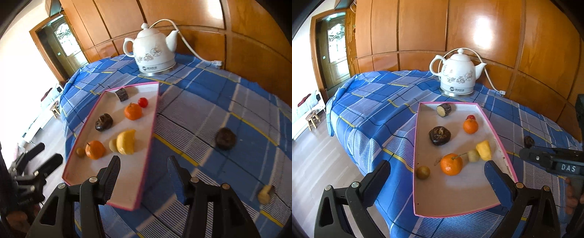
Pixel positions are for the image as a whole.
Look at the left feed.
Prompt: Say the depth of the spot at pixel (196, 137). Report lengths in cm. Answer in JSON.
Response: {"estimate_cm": 19.8}

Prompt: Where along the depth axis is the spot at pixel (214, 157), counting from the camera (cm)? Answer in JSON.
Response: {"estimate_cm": 16.7}

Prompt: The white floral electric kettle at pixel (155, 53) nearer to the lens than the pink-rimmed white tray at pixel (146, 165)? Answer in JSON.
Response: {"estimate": false}

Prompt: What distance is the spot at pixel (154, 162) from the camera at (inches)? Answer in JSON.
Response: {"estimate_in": 7.6}

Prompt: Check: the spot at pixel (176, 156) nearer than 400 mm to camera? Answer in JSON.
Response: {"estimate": true}

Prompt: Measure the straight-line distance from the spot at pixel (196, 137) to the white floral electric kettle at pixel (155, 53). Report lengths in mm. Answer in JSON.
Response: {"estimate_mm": 284}

